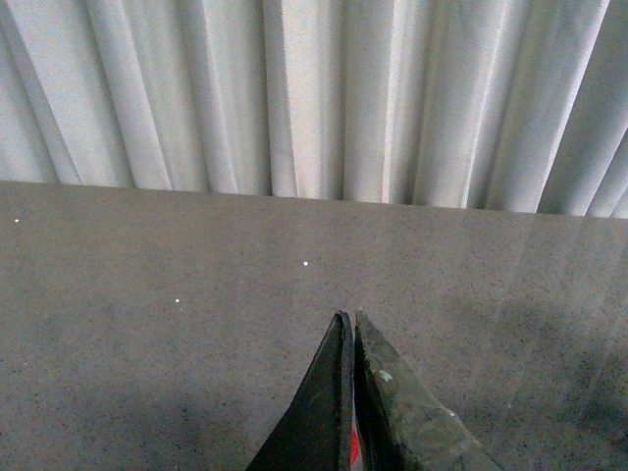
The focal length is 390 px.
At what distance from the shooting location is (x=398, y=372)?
0.075 m

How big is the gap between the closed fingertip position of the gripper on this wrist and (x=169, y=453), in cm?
29.4

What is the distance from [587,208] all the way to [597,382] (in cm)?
42.0

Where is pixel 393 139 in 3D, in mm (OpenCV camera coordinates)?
(139, -176, 680)

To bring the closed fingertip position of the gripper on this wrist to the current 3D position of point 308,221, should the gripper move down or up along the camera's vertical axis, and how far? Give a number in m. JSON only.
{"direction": "up", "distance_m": 0.055}

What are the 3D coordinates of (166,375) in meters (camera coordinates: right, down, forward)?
(-0.146, 0.133, 0.386)

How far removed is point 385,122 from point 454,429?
63.0cm

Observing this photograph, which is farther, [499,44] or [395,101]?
[395,101]

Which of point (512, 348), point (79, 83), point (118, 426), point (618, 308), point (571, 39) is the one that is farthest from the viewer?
point (79, 83)

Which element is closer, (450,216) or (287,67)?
(287,67)

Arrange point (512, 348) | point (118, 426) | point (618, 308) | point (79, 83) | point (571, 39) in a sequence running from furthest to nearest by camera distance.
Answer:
point (79, 83) → point (571, 39) → point (618, 308) → point (512, 348) → point (118, 426)

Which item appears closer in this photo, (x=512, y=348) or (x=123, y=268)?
(x=512, y=348)

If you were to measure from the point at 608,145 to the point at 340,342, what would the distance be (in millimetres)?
718

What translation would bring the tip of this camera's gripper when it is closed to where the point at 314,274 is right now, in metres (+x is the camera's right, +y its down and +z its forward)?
(-0.008, 0.023, 0.430)

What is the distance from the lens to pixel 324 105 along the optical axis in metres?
0.656

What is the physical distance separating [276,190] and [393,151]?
23.0cm

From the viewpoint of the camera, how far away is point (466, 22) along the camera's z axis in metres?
0.544

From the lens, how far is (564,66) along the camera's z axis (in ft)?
1.800

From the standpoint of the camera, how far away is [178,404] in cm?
35.8

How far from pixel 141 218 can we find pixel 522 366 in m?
0.610

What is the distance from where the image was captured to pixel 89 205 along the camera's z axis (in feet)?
2.381

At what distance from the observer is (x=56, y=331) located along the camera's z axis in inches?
17.31

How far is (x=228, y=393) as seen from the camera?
367 millimetres

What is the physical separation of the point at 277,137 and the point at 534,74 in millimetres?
412

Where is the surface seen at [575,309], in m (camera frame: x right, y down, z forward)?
(0.317, 0.083, 0.470)

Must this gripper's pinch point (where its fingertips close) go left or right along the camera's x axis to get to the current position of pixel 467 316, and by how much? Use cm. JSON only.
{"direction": "right", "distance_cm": 17.2}

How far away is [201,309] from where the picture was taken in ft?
1.547
